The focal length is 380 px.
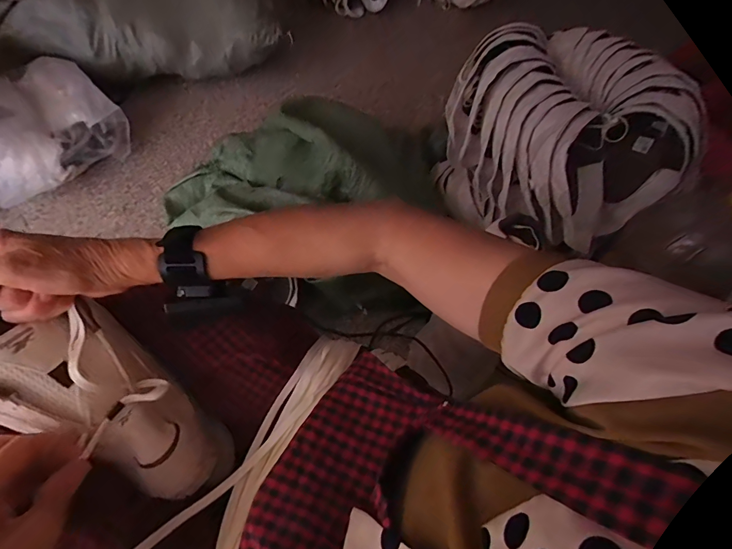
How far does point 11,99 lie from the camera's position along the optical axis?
37.14 inches

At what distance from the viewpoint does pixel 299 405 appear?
377mm

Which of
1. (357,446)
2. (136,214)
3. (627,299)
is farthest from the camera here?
(136,214)

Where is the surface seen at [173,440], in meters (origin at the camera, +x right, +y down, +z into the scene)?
(-0.179, 0.155, 0.355)

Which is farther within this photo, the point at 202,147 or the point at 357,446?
the point at 202,147

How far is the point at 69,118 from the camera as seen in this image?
939 mm

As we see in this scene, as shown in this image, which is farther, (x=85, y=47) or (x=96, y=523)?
(x=85, y=47)

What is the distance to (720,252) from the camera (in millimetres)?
609

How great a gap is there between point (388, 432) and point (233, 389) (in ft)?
0.602

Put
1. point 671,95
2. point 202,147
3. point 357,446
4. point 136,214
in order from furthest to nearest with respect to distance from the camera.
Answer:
point 202,147
point 136,214
point 671,95
point 357,446

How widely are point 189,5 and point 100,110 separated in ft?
1.327

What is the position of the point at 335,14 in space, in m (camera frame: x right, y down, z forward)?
(-0.113, -0.955, 1.401)

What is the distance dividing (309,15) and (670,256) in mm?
1499

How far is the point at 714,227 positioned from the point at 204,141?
1181mm

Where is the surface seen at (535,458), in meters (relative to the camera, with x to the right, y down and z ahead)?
(0.087, 0.095, 0.197)

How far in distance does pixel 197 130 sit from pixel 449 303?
3.679 feet

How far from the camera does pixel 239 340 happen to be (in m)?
0.400

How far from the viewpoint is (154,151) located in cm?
108.8

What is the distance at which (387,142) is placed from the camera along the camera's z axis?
897mm

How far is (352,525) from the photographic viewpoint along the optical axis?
0.255 metres

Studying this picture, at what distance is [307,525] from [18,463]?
21.7cm

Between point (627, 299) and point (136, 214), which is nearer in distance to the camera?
point (627, 299)

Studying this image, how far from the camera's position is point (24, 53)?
1.037m
